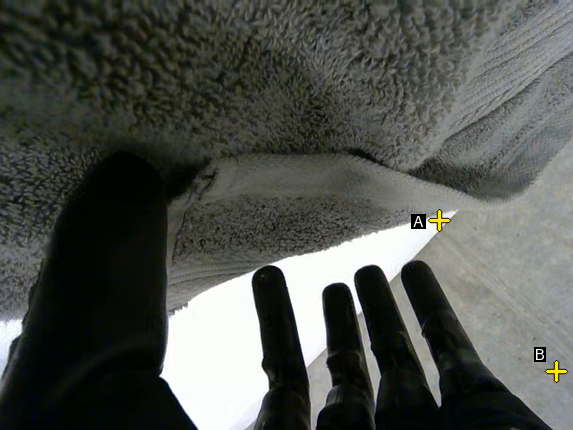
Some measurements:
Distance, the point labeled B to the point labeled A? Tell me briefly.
Just about 10.3 in.

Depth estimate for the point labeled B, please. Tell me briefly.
It's 19.4 in away.

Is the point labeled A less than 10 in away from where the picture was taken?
nope

